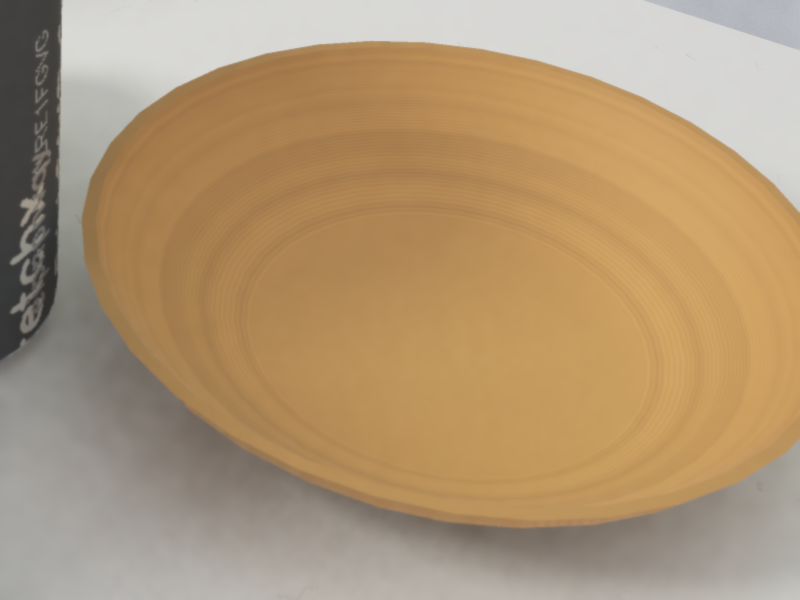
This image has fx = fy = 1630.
The camera sees the bowl at (454, 282) at a depth of 15in.
From where the picture was taken, the spot at (219, 266) is about 15in away.
The depth of the spot at (420, 237) is 16in.
A string stretched from the bowl at (454, 282) to the spot at (536, 435) would measure 2in.
The spot at (345, 289) sits 15in from the camera.
The spot at (289, 306) has a depth from the camera of 15in.
The depth at the spot at (233, 347) is 14in.
